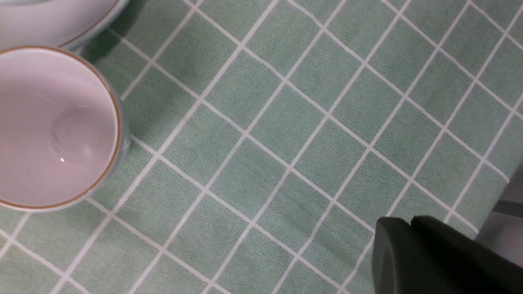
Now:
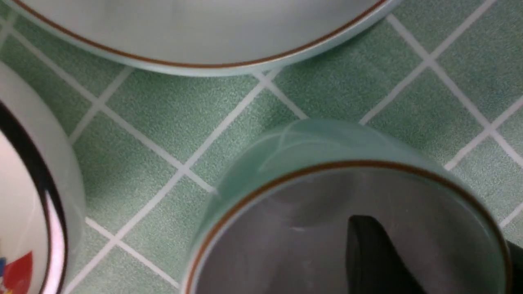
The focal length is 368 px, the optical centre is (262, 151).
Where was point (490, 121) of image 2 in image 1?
[198, 93]
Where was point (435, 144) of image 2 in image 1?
[169, 108]
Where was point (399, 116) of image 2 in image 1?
[143, 93]
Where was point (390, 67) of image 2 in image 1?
[131, 67]
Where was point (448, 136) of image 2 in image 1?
[175, 104]
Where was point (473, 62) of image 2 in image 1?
[178, 62]
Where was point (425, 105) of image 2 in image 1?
[157, 87]
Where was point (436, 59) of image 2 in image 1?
[157, 62]
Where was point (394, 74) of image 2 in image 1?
[135, 71]
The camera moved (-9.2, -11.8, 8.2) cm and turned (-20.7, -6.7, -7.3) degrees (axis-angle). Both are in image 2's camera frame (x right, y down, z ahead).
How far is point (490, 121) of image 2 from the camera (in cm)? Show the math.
Match in image 1: (198, 93)
Lens distortion: small
Corrected for the turn = (198, 93) rotated by (20.7, 6.7, 7.3) degrees = (254, -63)
Disparity in x = 254 - 490 = -236 px
Pixels from centre = 254 - 262 = -8 px
Depth = (focal length × move right - pixels from centre × move ahead) / disparity = (368 × (-9.2) - (-8) × 8.2) / (-236) = (-3385.6 - (-65.6)) / (-236) = -3320 / (-236) = 14.1 cm
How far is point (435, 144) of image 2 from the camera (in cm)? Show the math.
Match in image 1: (169, 108)
Lens distortion: small
Corrected for the turn = (169, 108) rotated by (20.7, 6.7, 7.3) degrees = (221, -47)
Disparity in x = 221 - 435 = -214 px
Pixels from centre = 221 - 262 = -41 px
Depth = (focal length × move right - pixels from centre × move ahead) / disparity = (368 × (-9.2) - (-41) × 8.2) / (-214) = (-3385.6 - (-336.2)) / (-214) = -3049.4 / (-214) = 14.2 cm
